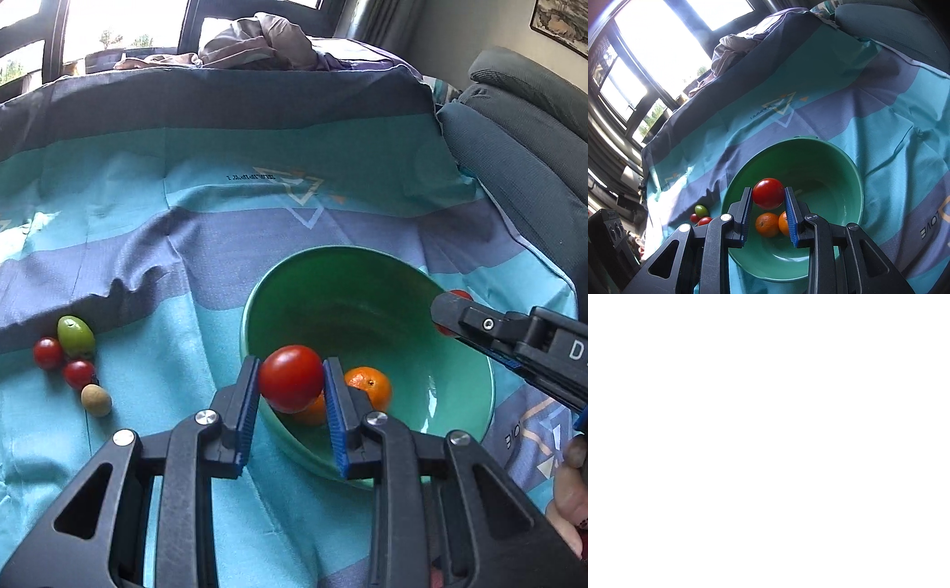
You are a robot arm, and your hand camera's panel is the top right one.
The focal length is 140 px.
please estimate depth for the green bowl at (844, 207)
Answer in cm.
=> 17.2 cm.
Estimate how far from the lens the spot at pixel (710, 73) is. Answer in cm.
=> 105.8 cm.
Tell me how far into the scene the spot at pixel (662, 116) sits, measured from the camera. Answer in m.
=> 1.055 m.
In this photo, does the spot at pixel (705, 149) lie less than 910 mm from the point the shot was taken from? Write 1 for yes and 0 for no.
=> 1
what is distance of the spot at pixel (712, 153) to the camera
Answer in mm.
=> 495 mm.
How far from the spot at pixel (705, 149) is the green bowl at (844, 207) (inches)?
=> 20.2 in.
